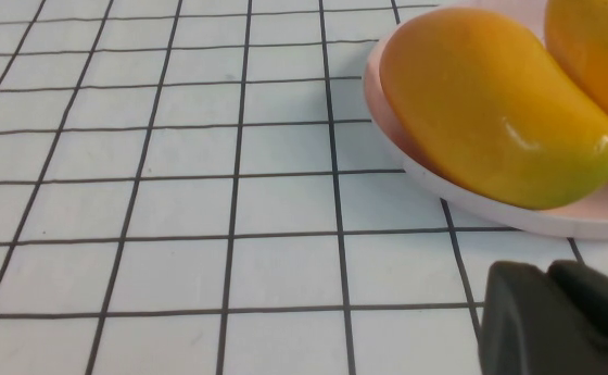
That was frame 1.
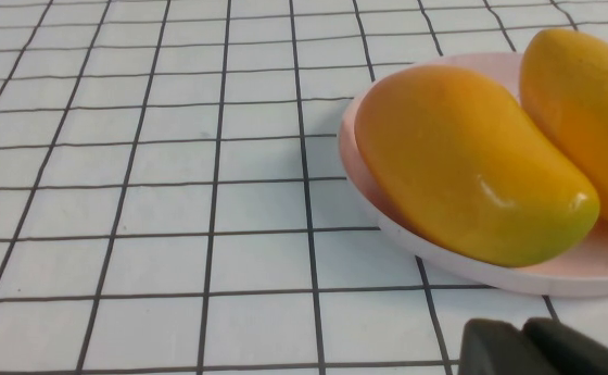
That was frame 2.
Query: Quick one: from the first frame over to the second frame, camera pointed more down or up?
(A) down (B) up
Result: B
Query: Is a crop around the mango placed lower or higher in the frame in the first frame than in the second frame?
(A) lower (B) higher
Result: B
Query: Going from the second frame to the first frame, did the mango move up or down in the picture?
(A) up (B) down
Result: A
